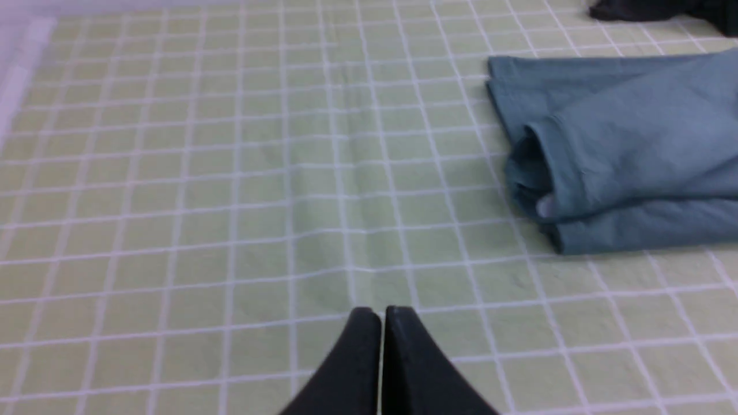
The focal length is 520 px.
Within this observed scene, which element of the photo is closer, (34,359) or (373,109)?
(34,359)

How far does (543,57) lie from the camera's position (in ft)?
1.956

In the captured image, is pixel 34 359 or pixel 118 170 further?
pixel 118 170

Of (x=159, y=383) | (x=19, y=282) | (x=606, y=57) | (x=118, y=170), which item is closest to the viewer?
(x=159, y=383)

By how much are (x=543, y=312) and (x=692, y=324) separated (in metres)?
0.104

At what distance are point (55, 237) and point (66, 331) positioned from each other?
98 millimetres

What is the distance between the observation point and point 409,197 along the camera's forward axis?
1.527 ft

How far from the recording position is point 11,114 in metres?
0.549

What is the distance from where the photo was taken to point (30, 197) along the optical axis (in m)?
0.475

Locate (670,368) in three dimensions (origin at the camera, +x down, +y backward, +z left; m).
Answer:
(0.105, -0.357, -0.204)

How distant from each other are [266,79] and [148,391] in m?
0.354

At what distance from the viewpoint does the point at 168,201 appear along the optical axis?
1.537 ft

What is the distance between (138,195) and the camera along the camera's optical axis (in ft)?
1.553

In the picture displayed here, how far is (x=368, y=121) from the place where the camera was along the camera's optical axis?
20.94 inches

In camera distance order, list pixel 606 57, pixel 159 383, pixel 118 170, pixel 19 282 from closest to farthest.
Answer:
pixel 159 383, pixel 19 282, pixel 118 170, pixel 606 57

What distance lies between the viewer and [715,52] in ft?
1.959

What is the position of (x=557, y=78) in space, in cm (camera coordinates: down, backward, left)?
(-14.5, -55.7, -19.8)

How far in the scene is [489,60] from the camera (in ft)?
1.917

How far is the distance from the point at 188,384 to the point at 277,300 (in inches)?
3.32

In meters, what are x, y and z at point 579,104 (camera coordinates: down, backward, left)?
(-0.096, -0.458, -0.183)

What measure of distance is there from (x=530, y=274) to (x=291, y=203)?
21.1cm

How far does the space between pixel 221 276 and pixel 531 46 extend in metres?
0.439

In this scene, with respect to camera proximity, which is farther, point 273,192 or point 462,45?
point 462,45
